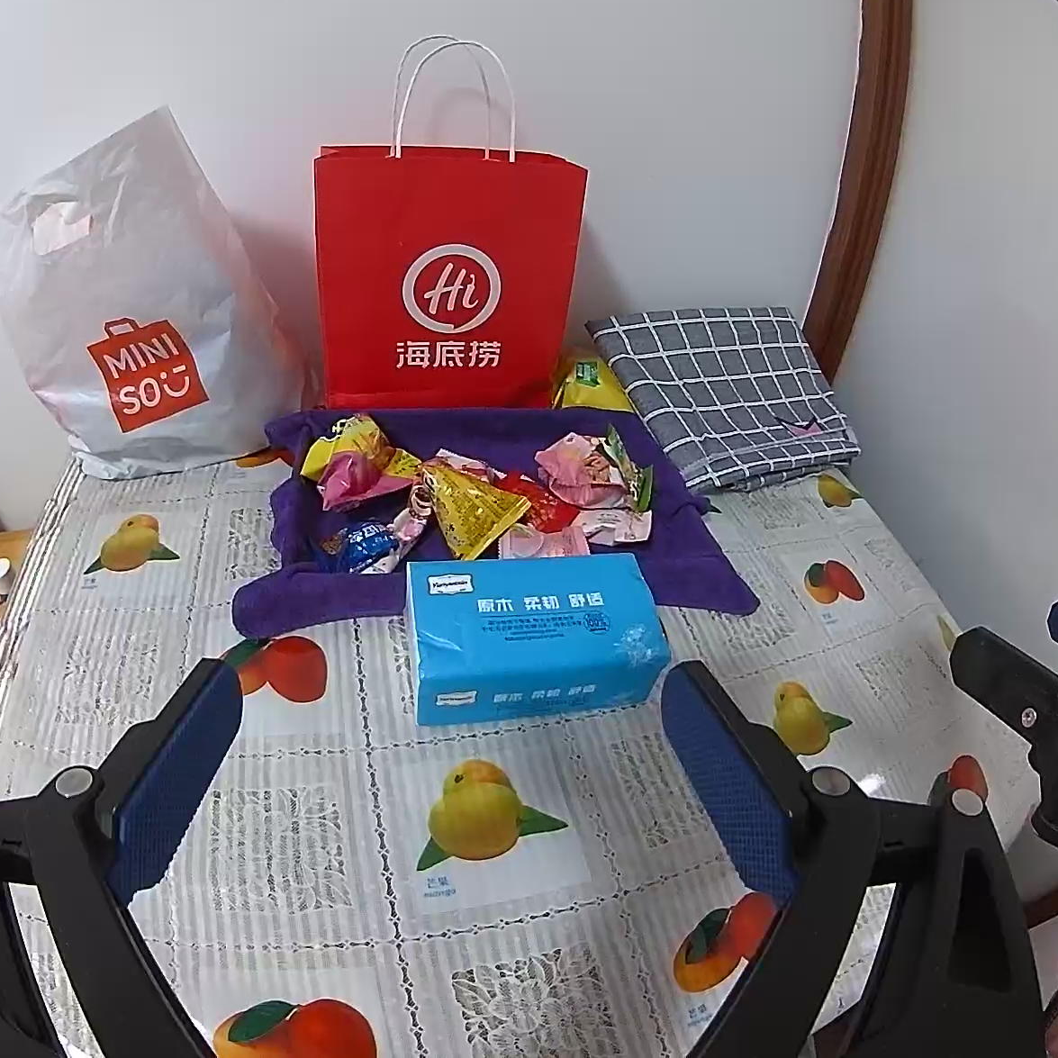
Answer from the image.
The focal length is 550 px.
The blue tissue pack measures 99 mm across.
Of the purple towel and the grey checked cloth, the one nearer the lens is the purple towel.
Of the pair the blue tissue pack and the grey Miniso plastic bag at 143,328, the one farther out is the grey Miniso plastic bag.
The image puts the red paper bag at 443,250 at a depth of 421 mm.
